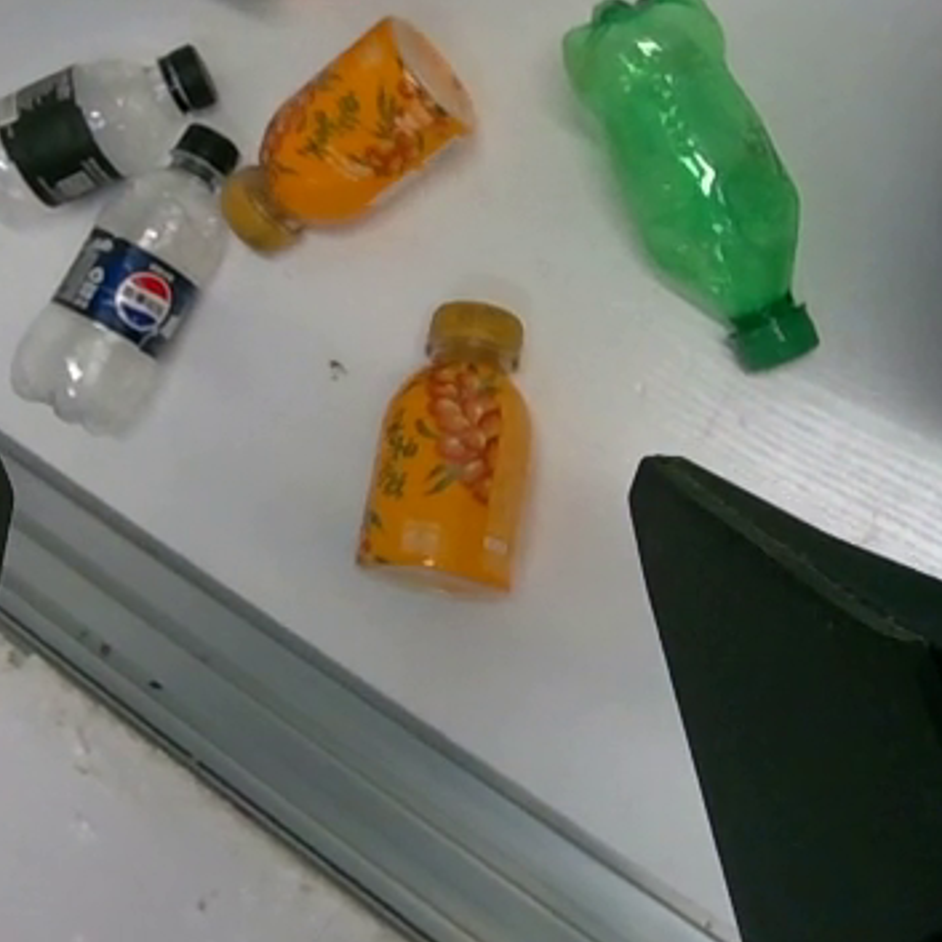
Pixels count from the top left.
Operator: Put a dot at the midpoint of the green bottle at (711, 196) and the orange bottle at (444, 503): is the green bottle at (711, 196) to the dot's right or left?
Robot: right
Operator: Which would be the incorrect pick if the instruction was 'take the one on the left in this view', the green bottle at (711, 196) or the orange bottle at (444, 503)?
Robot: the green bottle
